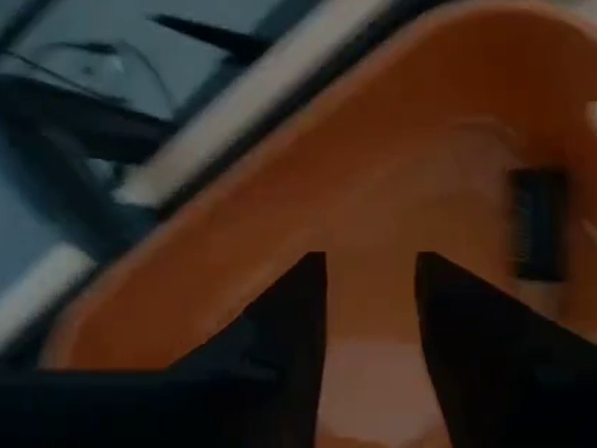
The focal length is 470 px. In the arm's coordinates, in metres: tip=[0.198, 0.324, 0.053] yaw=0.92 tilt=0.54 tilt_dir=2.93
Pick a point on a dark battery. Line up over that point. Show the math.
Dark battery: at (538, 223)
Where the gripper would land: (389, 268)
Gap right in the image ≈ 0.045 m
Gap up in the image ≈ 0.013 m
Image right, in the arm's axes = (cos(yaw), sin(yaw)) = (cos(0.92), sin(0.92)) = (0.606, 0.796)
Image up, in the arm's axes = (-sin(yaw), cos(yaw)) = (-0.796, 0.606)
Move = gap right × image right + gap up × image up = 0.045 × (0.606, 0.796) + 0.013 × (-0.796, 0.606) = (0.017, 0.044) m
New position = tip + move = (0.198, 0.324) + (0.017, 0.044) = (0.215, 0.368) m
Length of the move = √(0.017² + 0.044²) = 0.047 m
Lined up to begin with (within 0.02 m)? 0.047 ≥ 0.02, so no
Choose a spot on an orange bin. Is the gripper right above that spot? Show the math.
Orange bin: at (466, 116)
Where the gripper would land: (389, 268)
Gap right in the image ≈ 0.025 m
Gap up in the image ≈ 0.046 m
Image right, in the arm's axes = (cos(yaw), sin(yaw)) = (cos(0.92), sin(0.92)) = (0.606, 0.796)
Image up, in the arm's axes = (-sin(yaw), cos(yaw)) = (-0.796, 0.606)
Move = gap right × image right + gap up × image up = 0.025 × (0.606, 0.796) + 0.046 × (-0.796, 0.606) = (-0.021, 0.048) m
New position = tip + move = (0.198, 0.324) + (-0.021, 0.048) = (0.177, 0.372) m
Length of the move = √((-0.021)² + 0.048²) = 0.052 m
Lined up (within 0.02 m)? 0.052 ≥ 0.02, so no
